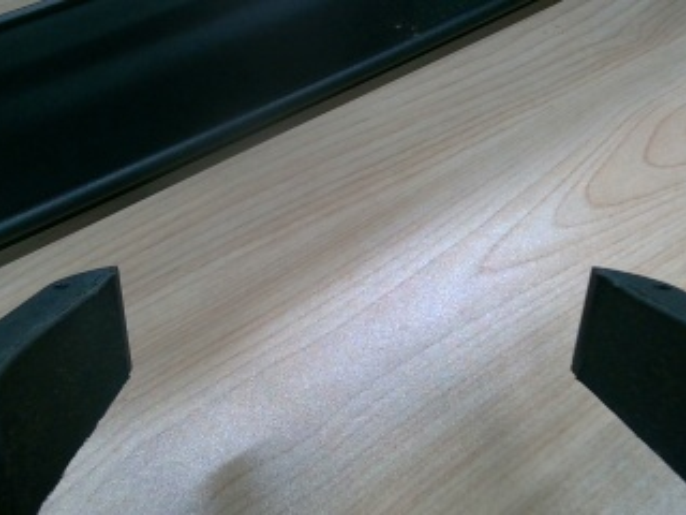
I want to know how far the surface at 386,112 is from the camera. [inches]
Somewhere near 7.8 inches.
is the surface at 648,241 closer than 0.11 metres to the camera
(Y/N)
N
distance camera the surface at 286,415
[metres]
That's 0.116 metres.
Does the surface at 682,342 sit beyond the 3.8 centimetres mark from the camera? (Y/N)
Y
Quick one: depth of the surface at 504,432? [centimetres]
The depth is 11.1 centimetres.
